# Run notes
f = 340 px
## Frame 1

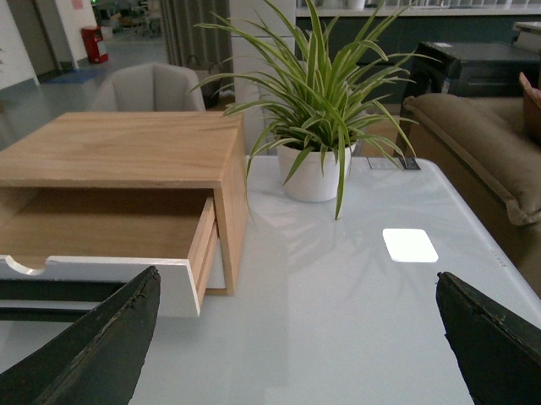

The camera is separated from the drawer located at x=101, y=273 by 32.1 cm.
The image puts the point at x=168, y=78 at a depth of 123.6 cm.
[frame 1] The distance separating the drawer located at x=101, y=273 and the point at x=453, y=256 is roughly 57.8 cm.
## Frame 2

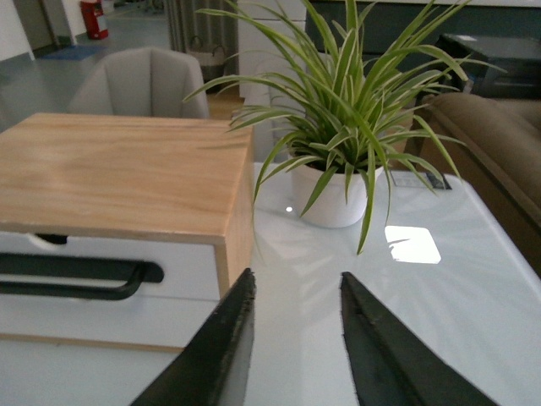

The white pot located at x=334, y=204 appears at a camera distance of 58.8 cm.
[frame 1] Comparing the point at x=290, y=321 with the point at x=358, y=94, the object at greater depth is the point at x=358, y=94.
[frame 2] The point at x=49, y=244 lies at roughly 32.7 cm from the camera.
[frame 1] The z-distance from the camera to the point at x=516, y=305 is 51.7 cm.
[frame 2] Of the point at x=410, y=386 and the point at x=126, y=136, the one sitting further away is the point at x=126, y=136.
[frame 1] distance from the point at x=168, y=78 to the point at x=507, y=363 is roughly 133.9 cm
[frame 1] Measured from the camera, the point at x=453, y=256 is 61.3 cm away.
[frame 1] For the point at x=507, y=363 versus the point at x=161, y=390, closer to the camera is the point at x=507, y=363.
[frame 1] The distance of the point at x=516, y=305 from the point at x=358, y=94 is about 45.9 cm.
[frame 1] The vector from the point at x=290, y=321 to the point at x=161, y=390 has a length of 19.2 cm.
